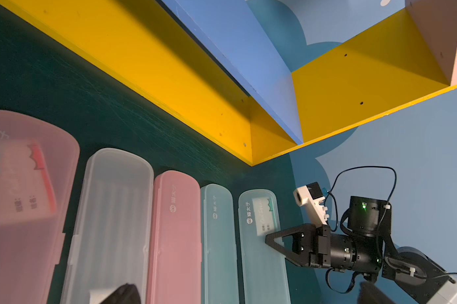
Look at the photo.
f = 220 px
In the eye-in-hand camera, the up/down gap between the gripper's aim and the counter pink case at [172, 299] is 178 millimetres down.
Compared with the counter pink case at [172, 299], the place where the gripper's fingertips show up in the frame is higher.
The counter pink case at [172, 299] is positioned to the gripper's left.
